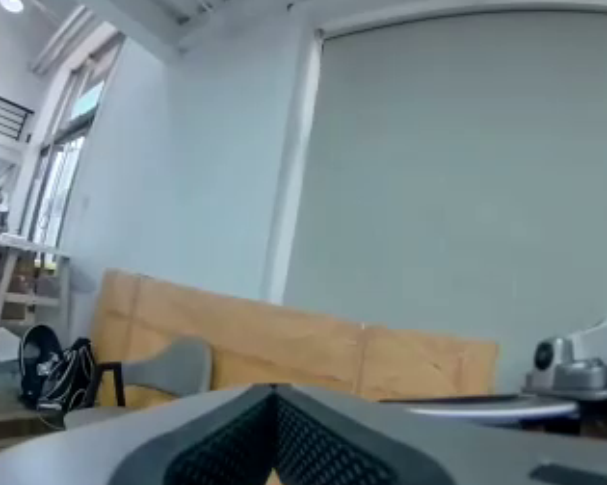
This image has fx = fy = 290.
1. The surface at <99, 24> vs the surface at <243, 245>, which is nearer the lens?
The surface at <243, 245> is closer.
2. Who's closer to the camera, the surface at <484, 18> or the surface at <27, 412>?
Should be the surface at <27, 412>.
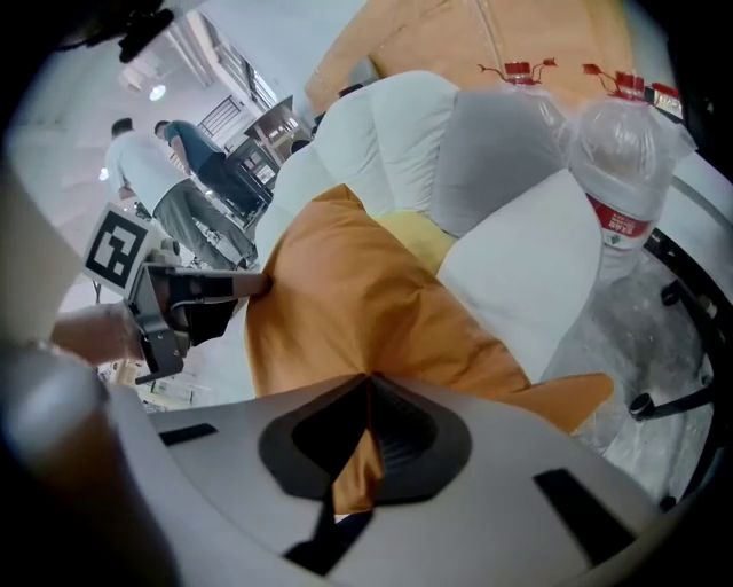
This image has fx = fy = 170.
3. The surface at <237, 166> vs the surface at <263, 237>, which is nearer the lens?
The surface at <263, 237> is closer.
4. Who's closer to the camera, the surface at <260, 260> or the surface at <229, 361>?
Should be the surface at <260, 260>.
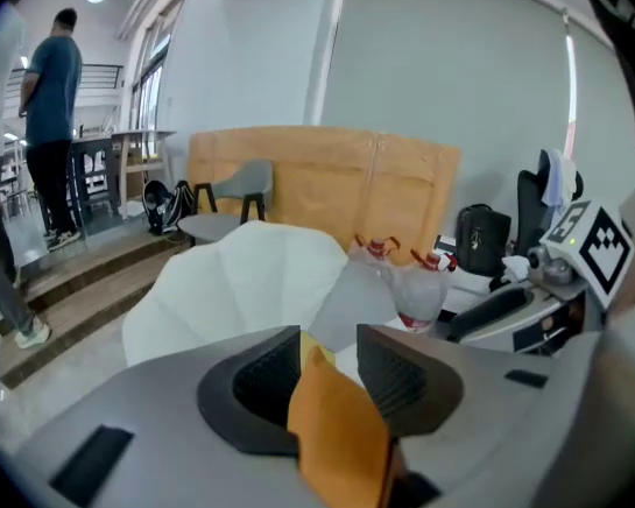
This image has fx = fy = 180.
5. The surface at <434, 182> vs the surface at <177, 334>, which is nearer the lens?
The surface at <177, 334> is closer.
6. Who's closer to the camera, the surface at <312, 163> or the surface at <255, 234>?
Should be the surface at <255, 234>.
